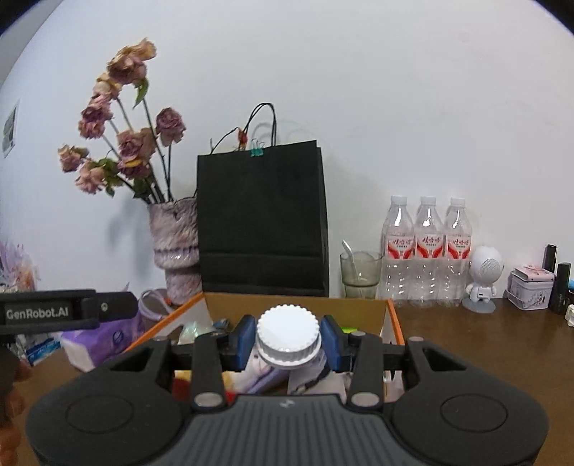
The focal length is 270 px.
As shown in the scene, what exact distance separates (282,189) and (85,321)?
40.2 centimetres

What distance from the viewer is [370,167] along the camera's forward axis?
51.7cm

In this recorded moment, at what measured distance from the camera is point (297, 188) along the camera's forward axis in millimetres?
455

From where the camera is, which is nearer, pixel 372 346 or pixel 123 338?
pixel 372 346

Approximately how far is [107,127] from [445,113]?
3.195ft

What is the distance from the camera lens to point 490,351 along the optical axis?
1.074 feet

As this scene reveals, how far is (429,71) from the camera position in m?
0.413

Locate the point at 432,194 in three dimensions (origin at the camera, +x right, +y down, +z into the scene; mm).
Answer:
(305, -137, 494)

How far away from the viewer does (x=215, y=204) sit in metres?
0.509

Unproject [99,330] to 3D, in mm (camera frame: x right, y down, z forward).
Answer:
(-297, 114, 332)

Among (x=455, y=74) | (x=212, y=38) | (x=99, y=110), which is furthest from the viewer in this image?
(x=212, y=38)

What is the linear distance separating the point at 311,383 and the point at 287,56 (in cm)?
63.9

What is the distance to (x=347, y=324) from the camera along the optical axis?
0.427 metres

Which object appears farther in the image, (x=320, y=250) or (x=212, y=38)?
(x=212, y=38)

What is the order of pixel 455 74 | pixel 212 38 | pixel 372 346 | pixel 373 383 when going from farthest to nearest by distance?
pixel 212 38 → pixel 455 74 → pixel 372 346 → pixel 373 383

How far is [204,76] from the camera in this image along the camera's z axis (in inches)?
21.32

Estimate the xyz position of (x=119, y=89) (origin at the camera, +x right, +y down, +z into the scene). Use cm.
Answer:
(-35.9, -36.1, 39.6)

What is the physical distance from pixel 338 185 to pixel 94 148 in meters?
0.826

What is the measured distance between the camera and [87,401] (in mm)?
44

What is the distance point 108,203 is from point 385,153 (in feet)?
2.763

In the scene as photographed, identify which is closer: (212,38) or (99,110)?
(99,110)

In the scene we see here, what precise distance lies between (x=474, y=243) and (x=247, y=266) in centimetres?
49.9

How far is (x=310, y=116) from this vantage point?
0.517 m
